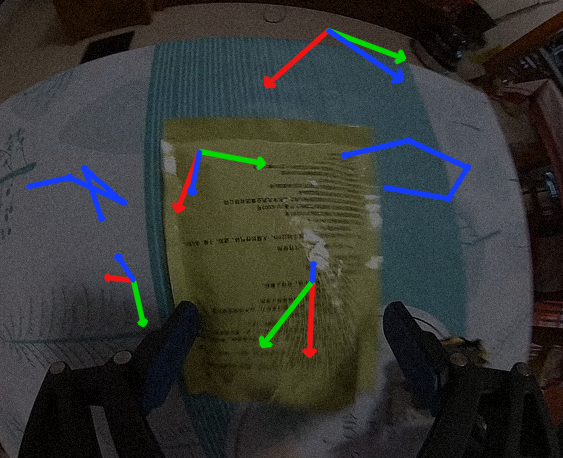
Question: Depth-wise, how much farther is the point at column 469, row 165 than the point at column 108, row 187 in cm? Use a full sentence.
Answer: Measured from the camera, the point at column 469, row 165 sits behind the point at column 108, row 187 by 7 centimeters.

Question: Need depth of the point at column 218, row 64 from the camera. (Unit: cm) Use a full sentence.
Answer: The range from the camera to the point at column 218, row 64 is 15 centimeters.

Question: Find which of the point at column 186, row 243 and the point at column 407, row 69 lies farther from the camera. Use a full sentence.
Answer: From the camera's viewpoint, the farther of the point at column 186, row 243 and the point at column 407, row 69 is the point at column 407, row 69.

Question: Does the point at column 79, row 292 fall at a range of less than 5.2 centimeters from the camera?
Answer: no

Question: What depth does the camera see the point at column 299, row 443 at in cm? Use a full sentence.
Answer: The point at column 299, row 443 sits 12 centimeters from the camera.

